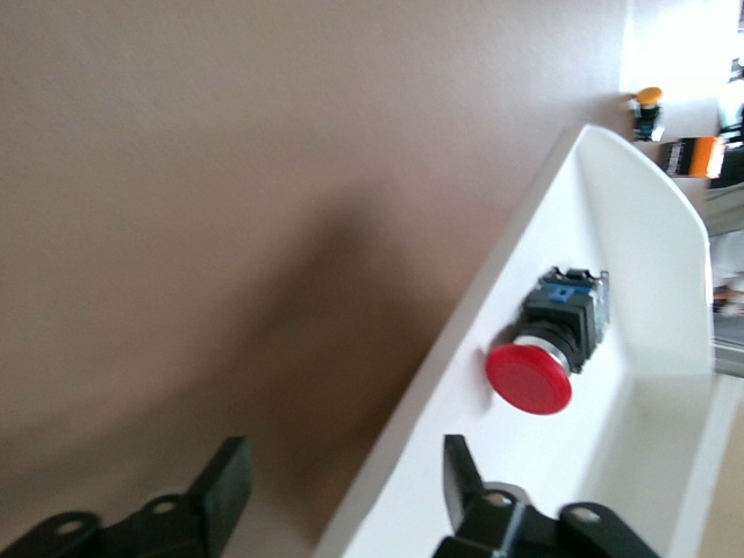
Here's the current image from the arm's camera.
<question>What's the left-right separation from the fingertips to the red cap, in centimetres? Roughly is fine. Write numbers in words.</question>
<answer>Right: seven centimetres</answer>
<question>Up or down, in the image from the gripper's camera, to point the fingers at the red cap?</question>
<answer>Up</answer>
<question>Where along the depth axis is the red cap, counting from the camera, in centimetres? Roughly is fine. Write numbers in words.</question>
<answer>Nineteen centimetres</answer>
